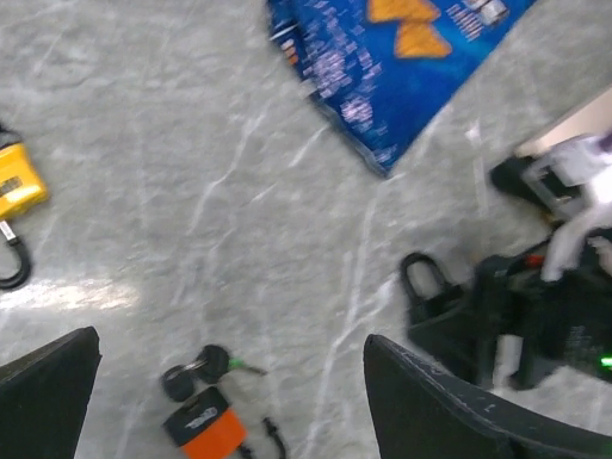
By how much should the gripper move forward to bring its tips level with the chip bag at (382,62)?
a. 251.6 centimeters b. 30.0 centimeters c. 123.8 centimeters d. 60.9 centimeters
b. 30.0 centimeters

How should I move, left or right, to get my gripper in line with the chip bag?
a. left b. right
b. right

